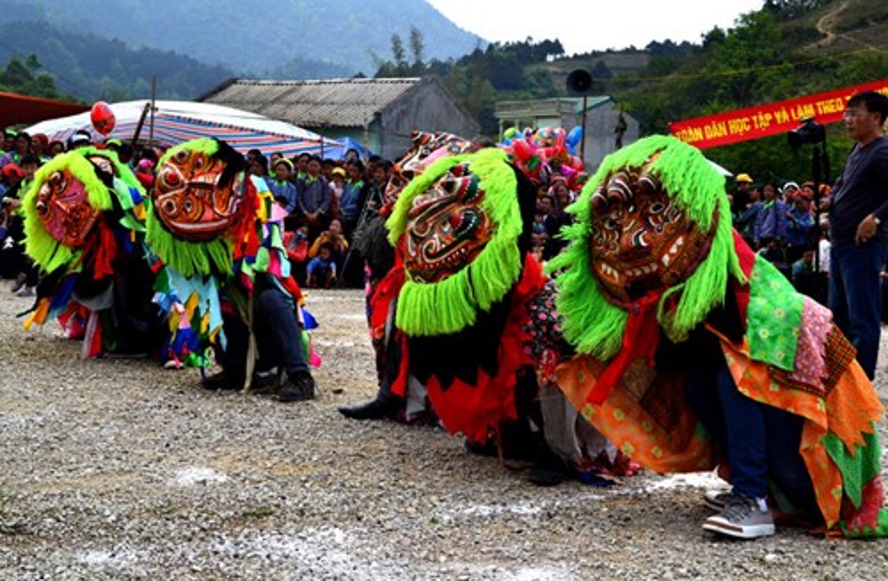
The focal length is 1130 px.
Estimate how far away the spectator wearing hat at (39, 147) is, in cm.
1322.7
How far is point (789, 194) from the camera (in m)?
13.371
